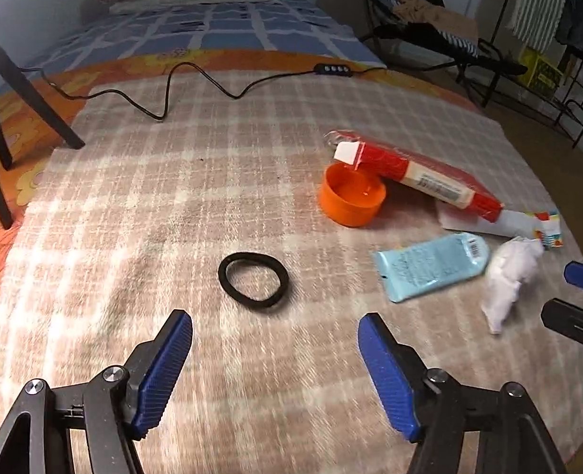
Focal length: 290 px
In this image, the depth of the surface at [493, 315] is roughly 17.2 cm.
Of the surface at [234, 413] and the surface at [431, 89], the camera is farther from the surface at [431, 89].
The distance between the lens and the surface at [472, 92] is 141.2 cm.
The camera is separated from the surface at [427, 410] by 6.2 cm.
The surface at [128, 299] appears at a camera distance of 15.2 cm.
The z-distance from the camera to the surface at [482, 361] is 16.2 cm.
